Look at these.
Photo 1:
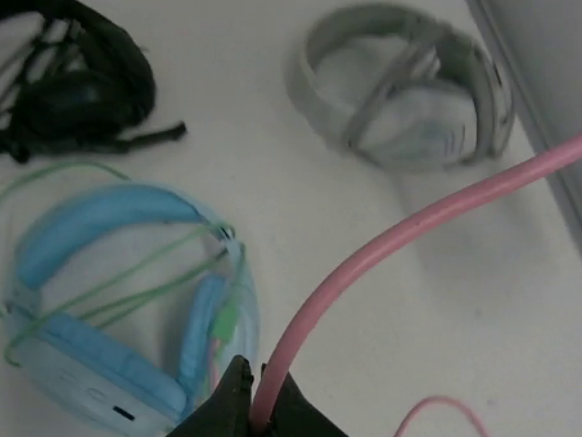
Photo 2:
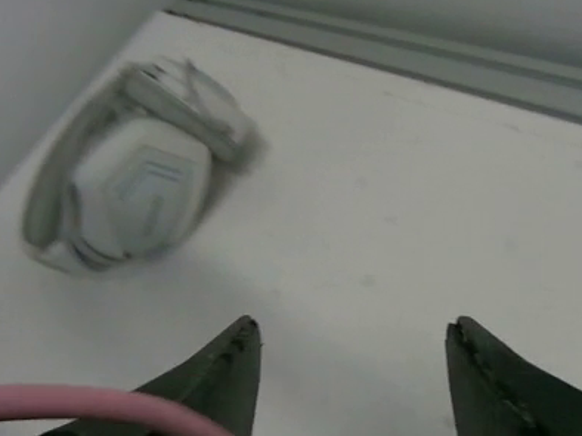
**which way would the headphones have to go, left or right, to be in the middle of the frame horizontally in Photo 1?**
left

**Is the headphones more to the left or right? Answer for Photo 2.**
left

